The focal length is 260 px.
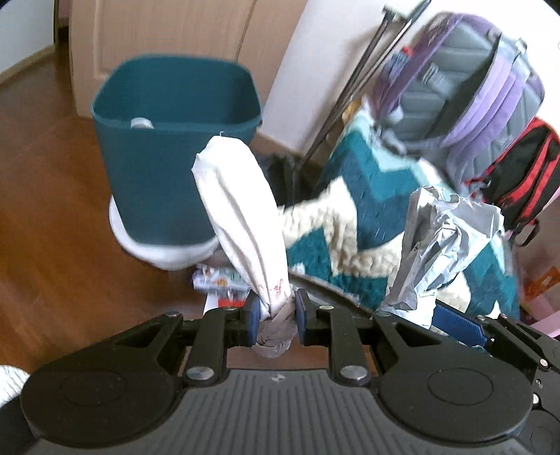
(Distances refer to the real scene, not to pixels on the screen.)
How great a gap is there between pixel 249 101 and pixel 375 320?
367 mm

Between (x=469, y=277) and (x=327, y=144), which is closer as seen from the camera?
(x=469, y=277)

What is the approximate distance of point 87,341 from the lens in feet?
1.488

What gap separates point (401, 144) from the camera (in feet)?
1.697

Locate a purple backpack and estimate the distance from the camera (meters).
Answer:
(466, 83), 0.371 meters

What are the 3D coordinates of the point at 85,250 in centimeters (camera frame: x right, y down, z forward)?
(-51.3, 4.8, 55.7)

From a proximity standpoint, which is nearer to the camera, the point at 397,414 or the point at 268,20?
the point at 397,414

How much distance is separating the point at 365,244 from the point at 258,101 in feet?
0.856

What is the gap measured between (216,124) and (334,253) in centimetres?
32.6

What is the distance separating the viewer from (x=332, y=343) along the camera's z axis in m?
0.073

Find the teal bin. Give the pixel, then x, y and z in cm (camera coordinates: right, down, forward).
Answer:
(174, 147), at (-11.6, -9.5, 26.6)

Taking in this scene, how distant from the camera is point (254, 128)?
29.1 centimetres

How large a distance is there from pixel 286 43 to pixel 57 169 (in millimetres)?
816

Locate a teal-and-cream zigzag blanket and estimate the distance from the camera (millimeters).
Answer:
(352,217), 375 millimeters

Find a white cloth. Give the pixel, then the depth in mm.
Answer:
(241,207), 137 mm

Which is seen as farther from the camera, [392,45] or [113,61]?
[113,61]

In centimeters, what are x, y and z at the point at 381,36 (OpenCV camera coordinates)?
(25.0, -47.8, 46.8)

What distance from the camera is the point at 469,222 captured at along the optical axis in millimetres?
121

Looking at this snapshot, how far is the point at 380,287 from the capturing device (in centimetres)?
43.4

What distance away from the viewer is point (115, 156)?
263 mm

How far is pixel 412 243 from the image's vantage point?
0.143 m
